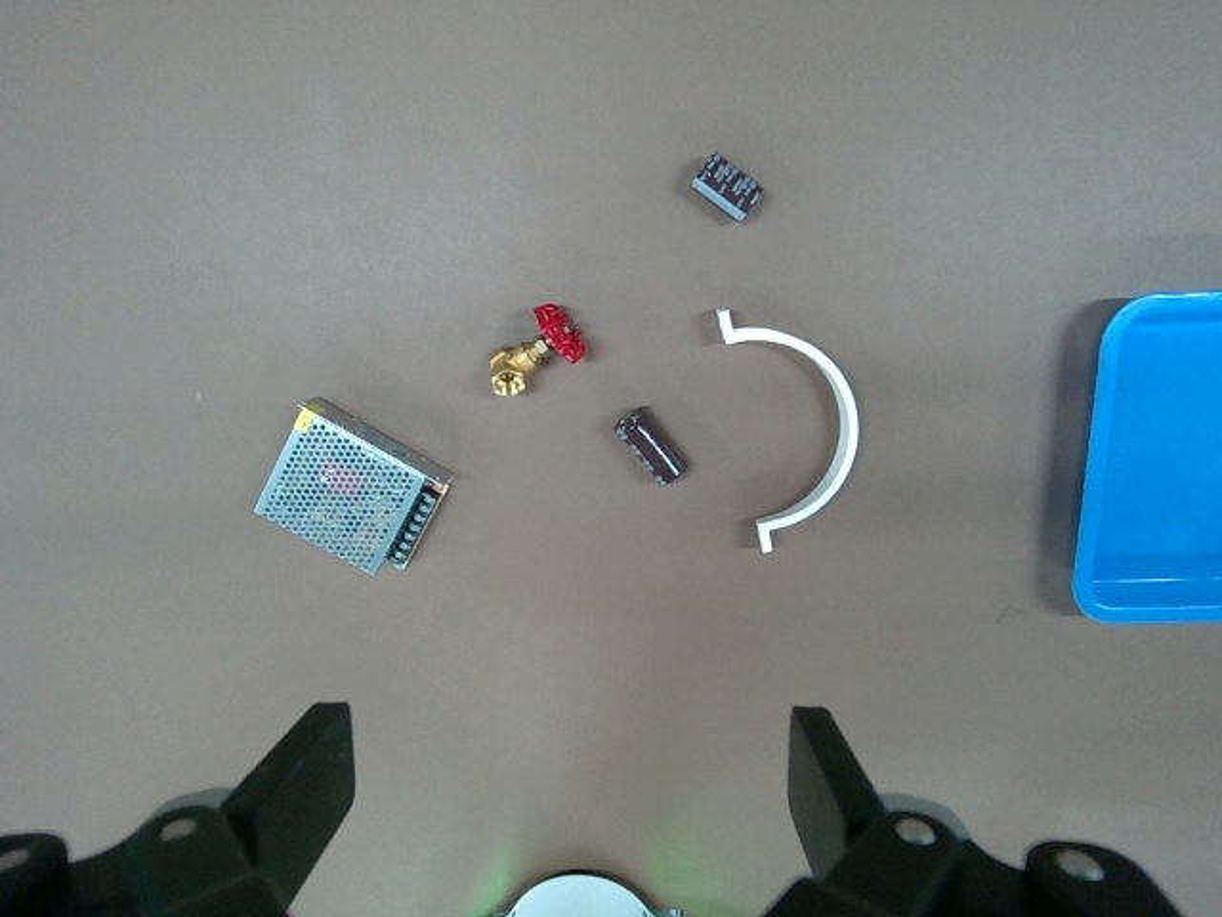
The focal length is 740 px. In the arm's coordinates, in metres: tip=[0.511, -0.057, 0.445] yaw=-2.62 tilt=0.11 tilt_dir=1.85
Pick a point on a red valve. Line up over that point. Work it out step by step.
Red valve: pixel (558, 329)
Where the gripper would land: (618, 437)
Error right in the image ≈ -0.043 m
Error up in the image ≈ 0.086 m
Image right, in the arm's axes = (cos(yaw), sin(yaw)) = (cos(-2.62), sin(-2.62)) = (-0.867, -0.498)
Image up, in the arm's axes = (-sin(yaw), cos(yaw)) = (0.498, -0.867)
Move = error right × image right + error up × image up = -0.043 × (-0.867, -0.498) + 0.086 × (0.498, -0.867) = (0.080, -0.053) m
New position = tip + move = (0.511, -0.057) + (0.080, -0.053) = (0.591, -0.110) m
Length of the move = √(0.080² + (-0.053)²) = 0.096 m
Already lined up (within 0.02 m)? 0.096 ≥ 0.02, so no
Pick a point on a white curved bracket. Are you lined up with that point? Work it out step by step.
White curved bracket: pixel (736, 335)
Where the gripper would land: (618, 437)
Error right in the image ≈ 0.091 m
Error up in the image ≈ 0.079 m
Image right, in the arm's axes = (cos(yaw), sin(yaw)) = (cos(-2.62), sin(-2.62)) = (-0.867, -0.498)
Image up, in the arm's axes = (-sin(yaw), cos(yaw)) = (0.498, -0.867)
Move = error right × image right + error up × image up = 0.091 × (-0.867, -0.498) + 0.079 × (0.498, -0.867) = (-0.040, -0.114) m
New position = tip + move = (0.511, -0.057) + (-0.040, -0.114) = (0.471, -0.171) m
Length of the move = √((-0.040)² + (-0.114)²) = 0.121 m
Lined up (within 0.02 m)? 0.121 ≥ 0.02, so no
